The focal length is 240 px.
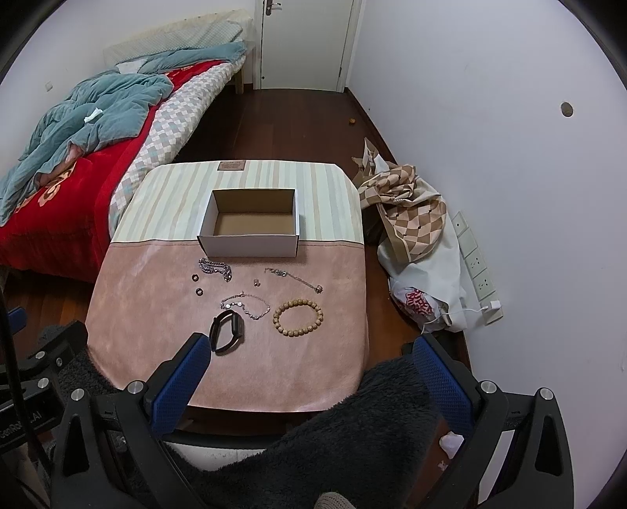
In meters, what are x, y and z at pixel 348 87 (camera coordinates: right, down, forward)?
(0.380, -1.880, 2.007)

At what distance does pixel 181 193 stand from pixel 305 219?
332 mm

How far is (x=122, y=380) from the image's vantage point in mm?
306

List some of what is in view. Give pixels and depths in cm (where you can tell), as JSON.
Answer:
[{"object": "wooden bead bracelet", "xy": [298, 317]}, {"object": "dark fleece sleeve", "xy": [332, 430], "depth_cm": 28.1}, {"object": "thick silver chain", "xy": [214, 268]}, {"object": "black wristband", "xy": [226, 331], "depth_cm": 38.9}, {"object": "empty open white box", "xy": [250, 226], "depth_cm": 50.4}]

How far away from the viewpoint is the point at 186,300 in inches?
15.98

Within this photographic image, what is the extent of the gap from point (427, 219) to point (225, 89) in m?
2.349

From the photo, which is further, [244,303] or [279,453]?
[244,303]

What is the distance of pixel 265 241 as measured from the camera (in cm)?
42.8

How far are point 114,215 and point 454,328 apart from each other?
1.138 meters

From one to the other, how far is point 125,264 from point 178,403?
50.9 centimetres

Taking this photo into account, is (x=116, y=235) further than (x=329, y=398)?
Yes

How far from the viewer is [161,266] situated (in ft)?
1.419

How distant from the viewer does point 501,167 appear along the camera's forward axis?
0.575m

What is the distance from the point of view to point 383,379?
32.7cm

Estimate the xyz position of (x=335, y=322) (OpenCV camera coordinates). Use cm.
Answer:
(4.2, 10.1, 42.2)

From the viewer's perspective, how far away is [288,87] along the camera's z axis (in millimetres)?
2014

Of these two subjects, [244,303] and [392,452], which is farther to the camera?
[244,303]

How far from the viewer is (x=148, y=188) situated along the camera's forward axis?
0.534 m
